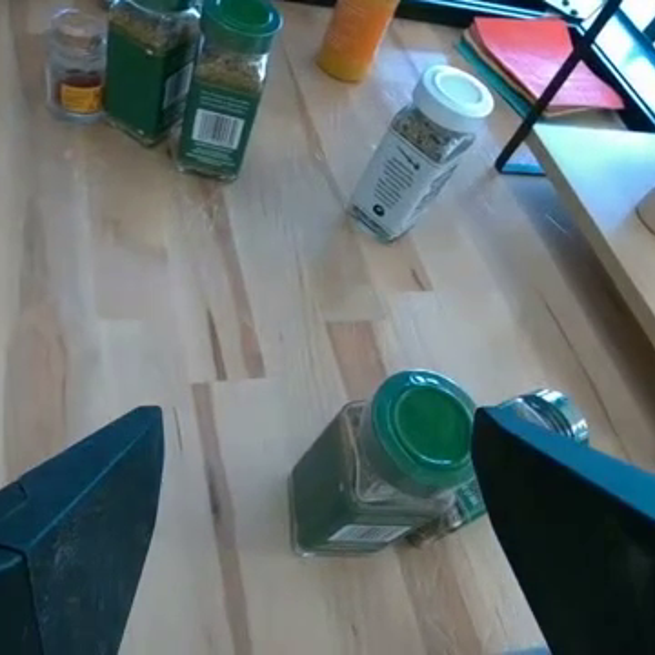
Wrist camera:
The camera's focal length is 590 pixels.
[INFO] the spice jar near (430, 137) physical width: 5 centimetres
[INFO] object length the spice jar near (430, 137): 11 centimetres
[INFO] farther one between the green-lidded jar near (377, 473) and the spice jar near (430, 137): The spice jar
